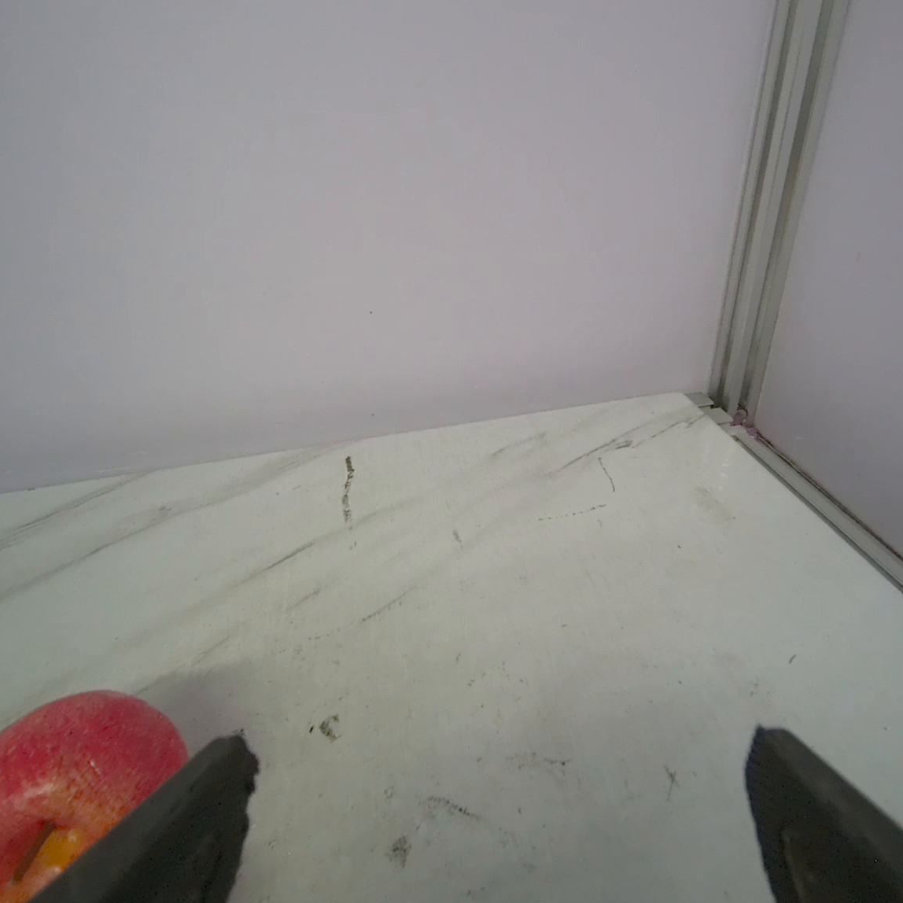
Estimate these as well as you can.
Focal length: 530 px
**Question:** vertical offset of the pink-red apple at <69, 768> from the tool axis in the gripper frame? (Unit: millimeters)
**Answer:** The gripper should go 61 mm down.

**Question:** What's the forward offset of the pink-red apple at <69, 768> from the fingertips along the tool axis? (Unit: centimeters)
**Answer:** The pink-red apple at <69, 768> is 4.1 cm ahead.

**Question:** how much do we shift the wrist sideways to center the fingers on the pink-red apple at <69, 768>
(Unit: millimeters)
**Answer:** 125 mm left.

